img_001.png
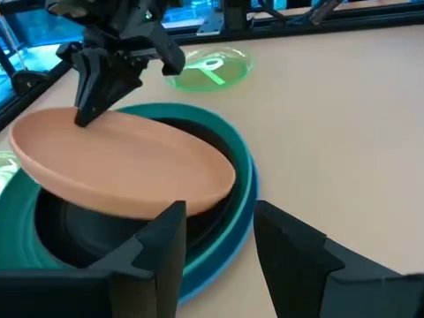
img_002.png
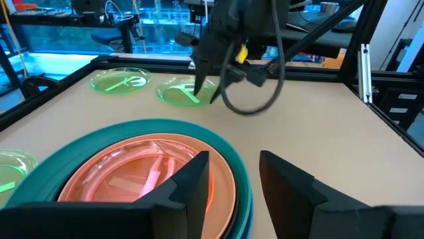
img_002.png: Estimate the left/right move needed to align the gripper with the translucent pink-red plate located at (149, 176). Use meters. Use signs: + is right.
-0.092
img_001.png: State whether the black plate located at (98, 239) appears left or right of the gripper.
left
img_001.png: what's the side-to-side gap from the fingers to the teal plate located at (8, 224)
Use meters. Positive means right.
-0.186
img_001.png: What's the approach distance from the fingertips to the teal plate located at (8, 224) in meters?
0.136
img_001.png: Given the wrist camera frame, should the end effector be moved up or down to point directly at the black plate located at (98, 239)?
down
